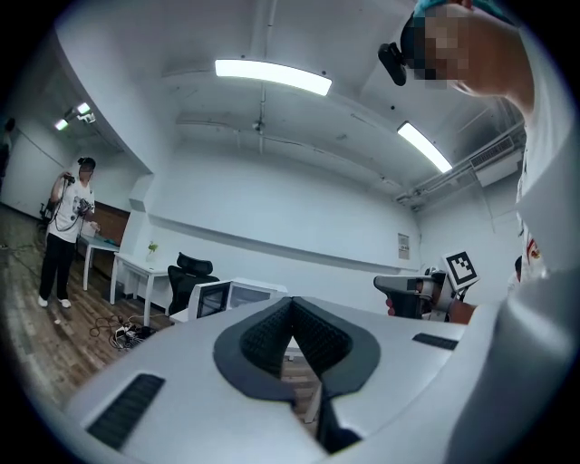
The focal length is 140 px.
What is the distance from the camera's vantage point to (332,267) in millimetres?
2193

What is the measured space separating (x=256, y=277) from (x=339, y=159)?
2.46m

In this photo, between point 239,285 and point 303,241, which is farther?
point 303,241

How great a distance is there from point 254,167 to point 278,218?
1.04 metres

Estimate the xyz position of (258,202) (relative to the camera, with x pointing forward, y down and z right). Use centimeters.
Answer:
(208.9, -44.9, -49.4)

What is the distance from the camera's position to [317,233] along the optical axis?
2.14 m

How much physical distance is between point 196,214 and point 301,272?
1.87 metres

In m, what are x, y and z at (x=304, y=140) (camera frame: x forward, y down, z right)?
(2.077, -1.560, 0.252)

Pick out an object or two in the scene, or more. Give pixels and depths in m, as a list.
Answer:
- microwave (236, 294): 0.905 m

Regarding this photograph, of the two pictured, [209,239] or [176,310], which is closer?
[176,310]

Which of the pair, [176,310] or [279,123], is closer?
[176,310]

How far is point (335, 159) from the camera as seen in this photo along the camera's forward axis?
2.23 m

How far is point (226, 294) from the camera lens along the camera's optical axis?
843mm

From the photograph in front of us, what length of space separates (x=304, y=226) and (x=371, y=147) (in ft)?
6.01

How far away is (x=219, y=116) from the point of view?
1.79m

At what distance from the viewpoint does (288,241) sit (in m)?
2.02

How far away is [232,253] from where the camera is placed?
1969 millimetres

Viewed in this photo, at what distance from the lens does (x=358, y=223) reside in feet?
7.69
